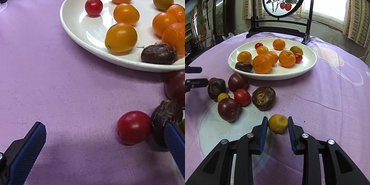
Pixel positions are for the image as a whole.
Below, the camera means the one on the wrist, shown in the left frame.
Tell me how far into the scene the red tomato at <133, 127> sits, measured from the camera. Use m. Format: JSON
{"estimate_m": 0.128}
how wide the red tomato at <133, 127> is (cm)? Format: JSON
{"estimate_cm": 2.9}
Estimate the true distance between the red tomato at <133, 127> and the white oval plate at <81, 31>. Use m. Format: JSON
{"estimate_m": 0.156}
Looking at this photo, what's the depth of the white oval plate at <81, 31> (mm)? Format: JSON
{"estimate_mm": 223}
